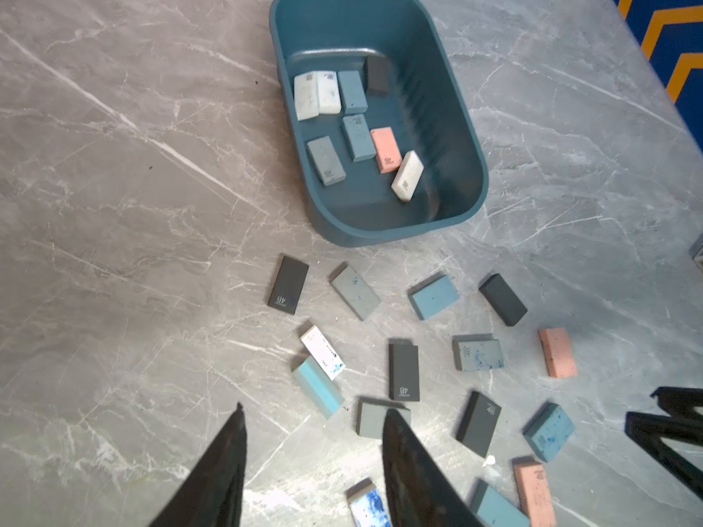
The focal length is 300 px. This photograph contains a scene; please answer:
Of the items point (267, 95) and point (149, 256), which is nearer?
point (149, 256)

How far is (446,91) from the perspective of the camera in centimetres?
29.6

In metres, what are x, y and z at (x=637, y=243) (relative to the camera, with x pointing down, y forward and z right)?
(-0.023, 0.401, 0.341)

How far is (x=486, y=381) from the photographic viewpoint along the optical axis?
0.991ft

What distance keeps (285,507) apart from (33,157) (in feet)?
1.15

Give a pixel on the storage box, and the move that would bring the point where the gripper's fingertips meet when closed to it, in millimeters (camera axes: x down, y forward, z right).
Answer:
(361, 232), offset (-71, 131, 17)

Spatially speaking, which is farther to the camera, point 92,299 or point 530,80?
point 530,80

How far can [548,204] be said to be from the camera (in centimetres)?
37.8

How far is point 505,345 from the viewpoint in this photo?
31.7 centimetres

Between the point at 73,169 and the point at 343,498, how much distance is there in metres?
0.35

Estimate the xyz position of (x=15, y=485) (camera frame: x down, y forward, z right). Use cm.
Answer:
(14.6, 18.1, -23.5)

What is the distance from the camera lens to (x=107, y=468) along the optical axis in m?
0.20

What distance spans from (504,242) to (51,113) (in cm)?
46.9

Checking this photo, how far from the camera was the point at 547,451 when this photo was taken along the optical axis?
0.29 meters

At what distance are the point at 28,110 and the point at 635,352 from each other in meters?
0.65

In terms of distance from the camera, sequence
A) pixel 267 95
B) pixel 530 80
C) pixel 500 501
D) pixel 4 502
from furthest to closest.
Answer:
pixel 530 80 → pixel 267 95 → pixel 500 501 → pixel 4 502

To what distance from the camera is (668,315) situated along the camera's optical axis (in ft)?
1.26

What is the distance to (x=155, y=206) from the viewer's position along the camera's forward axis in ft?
0.81

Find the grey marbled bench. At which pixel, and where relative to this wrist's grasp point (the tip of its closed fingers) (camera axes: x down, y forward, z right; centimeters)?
(64,228), offset (-7.7, 12.8, -23.2)
